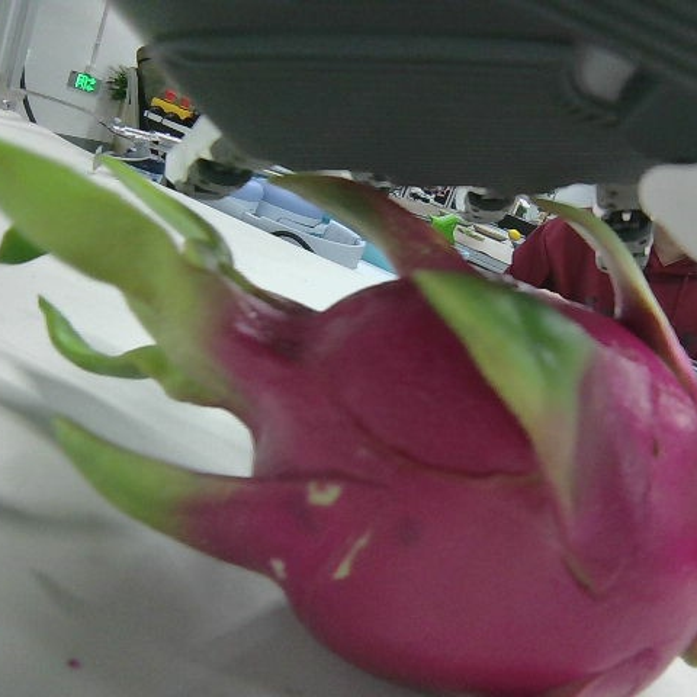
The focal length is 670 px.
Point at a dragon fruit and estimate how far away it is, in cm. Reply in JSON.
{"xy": [494, 500], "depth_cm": 11.8}
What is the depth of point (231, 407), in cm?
13.6
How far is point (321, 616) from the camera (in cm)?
12.4
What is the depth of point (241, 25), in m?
0.075
